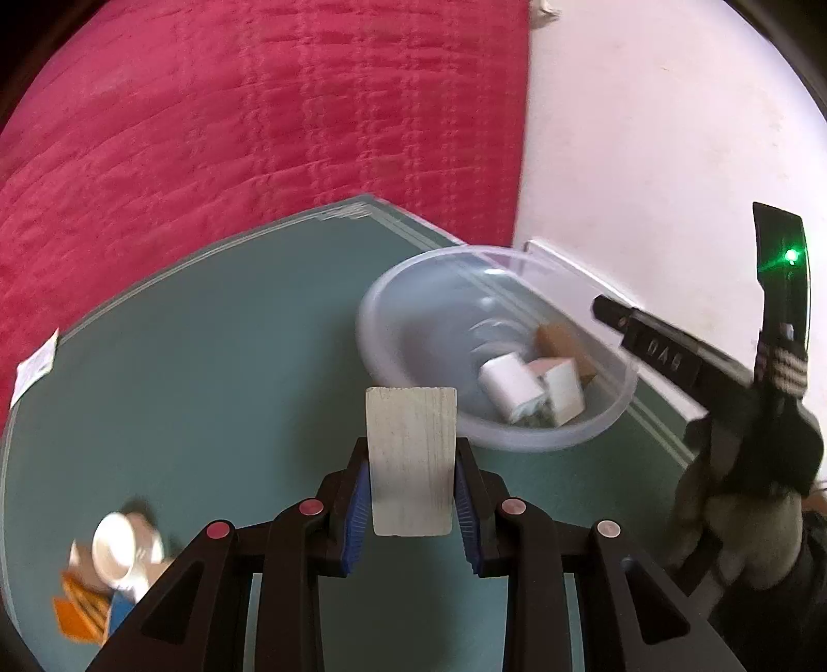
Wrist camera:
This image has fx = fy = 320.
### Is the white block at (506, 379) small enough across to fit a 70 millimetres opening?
Yep

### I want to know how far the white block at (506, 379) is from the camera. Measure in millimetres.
208

